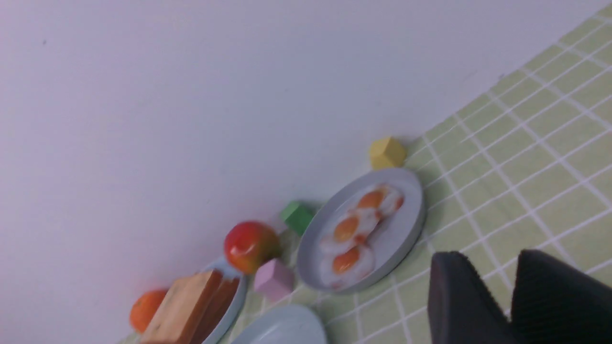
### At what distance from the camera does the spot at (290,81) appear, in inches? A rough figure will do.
22

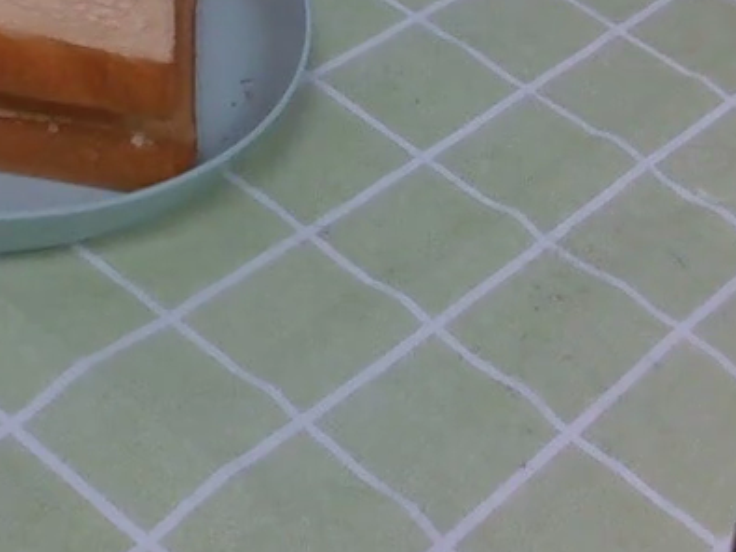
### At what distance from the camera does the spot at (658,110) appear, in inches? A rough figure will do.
19

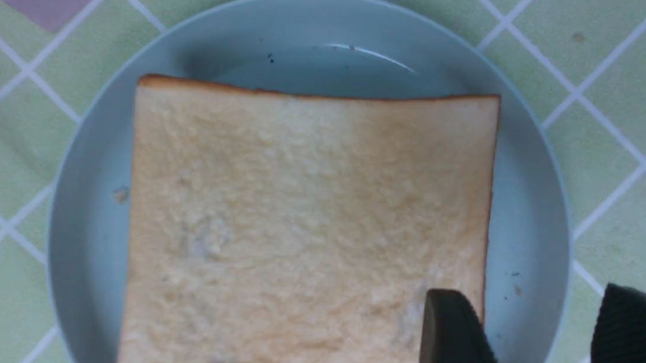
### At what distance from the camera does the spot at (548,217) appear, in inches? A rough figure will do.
8

